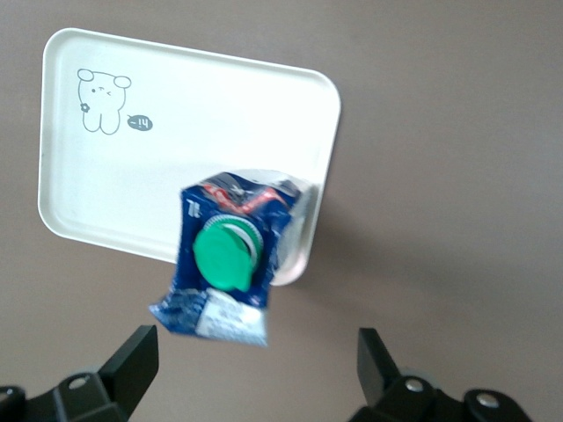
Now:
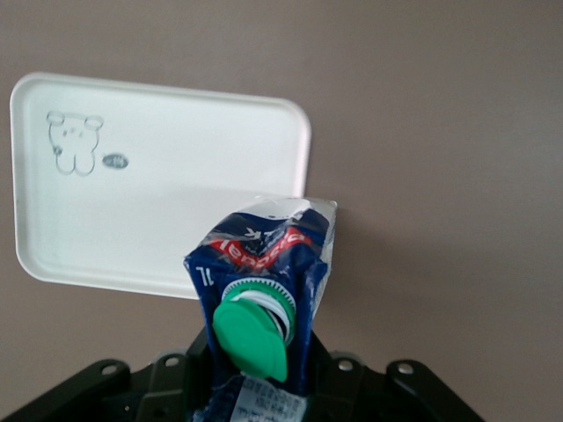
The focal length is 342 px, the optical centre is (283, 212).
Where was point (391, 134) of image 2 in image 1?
[425, 119]
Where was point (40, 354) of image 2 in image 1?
[52, 308]
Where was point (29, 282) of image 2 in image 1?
[47, 236]
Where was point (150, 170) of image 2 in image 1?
[174, 135]
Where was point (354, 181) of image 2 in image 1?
[382, 166]
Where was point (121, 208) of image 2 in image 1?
[142, 171]
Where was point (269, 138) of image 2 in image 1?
[297, 112]
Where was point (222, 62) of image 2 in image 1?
[256, 30]
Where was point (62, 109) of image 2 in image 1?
[92, 66]
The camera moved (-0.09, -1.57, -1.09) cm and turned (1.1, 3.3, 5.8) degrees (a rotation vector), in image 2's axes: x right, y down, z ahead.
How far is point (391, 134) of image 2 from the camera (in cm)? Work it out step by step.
In image 1: (425, 119)
Lens distortion: small
Corrected for the turn = (425, 119) rotated by (-1.1, -3.3, -5.8) degrees = (392, 115)
Shift in y = 115 − 134 = -19 px
Pixels from centre = 115 − 212 = -97 px
Depth = (focal length × move down − pixels from centre × move ahead) / shift = (342 × (-1.57) − (-97) × (-1.09)) / (-19) = (-536.94 − 105.73) / (-19) = -642.67 / (-19) = 33.8 cm
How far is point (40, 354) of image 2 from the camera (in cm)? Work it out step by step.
In image 1: (52, 308)
Lens distortion: small
Corrected for the turn = (52, 308) rotated by (-1.1, -3.3, -5.8) degrees = (33, 344)
Shift in y = 344 − 354 = -10 px
Pixels from centre = 344 − 212 = 132 px
Depth = (focal length × move down − pixels from centre × move ahead) / shift = (342 × (-1.57) − 132 × (-1.09)) / (-10) = (-536.94 − (-143.88)) / (-10) = -393.06 / (-10) = 39.3 cm
